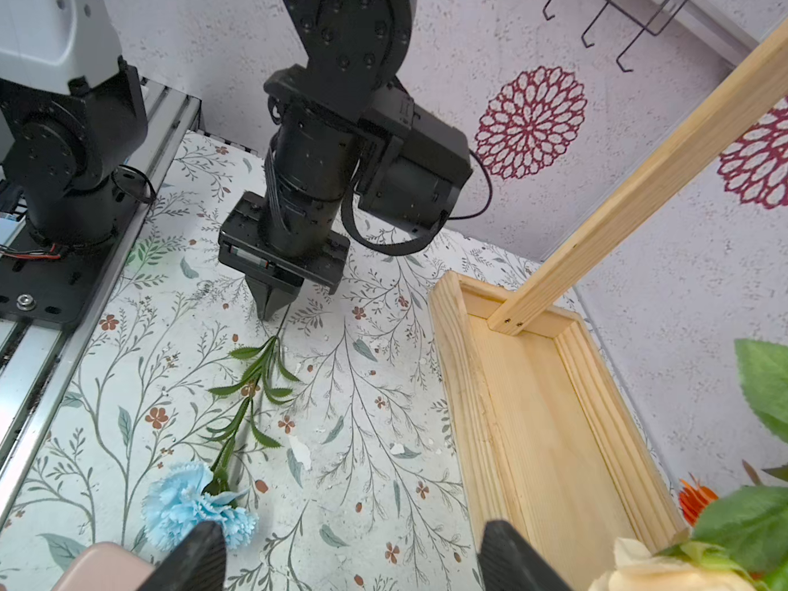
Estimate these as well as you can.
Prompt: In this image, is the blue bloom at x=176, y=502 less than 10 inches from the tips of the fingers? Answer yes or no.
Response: yes

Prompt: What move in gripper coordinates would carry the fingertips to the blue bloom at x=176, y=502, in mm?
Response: Shift 111 millimetres to the left, 110 millimetres down and 104 millimetres forward.

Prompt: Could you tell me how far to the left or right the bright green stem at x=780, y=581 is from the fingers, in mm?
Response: Approximately 155 millimetres to the right.

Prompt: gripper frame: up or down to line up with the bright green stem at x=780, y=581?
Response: Go down.

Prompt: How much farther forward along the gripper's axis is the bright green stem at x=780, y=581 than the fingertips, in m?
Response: About 0.024 metres.

